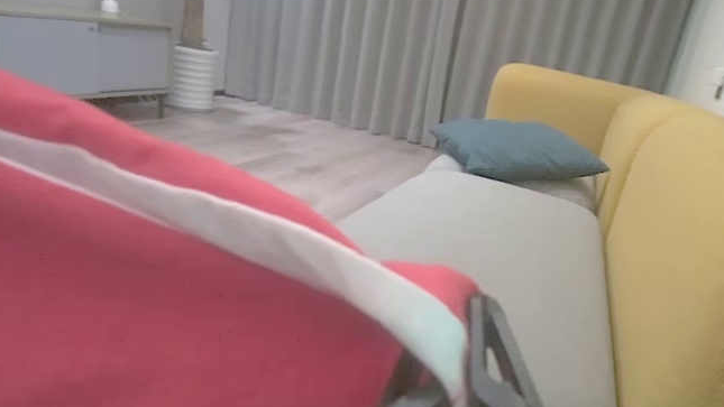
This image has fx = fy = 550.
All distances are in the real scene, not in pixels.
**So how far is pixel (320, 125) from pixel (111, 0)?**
About 4.5 feet.

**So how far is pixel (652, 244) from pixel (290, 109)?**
About 11.8 feet.

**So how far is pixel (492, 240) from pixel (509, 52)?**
About 9.3 feet.

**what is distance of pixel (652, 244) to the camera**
About 2.7 feet.

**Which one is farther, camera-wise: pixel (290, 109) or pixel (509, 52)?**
Pixel (290, 109).

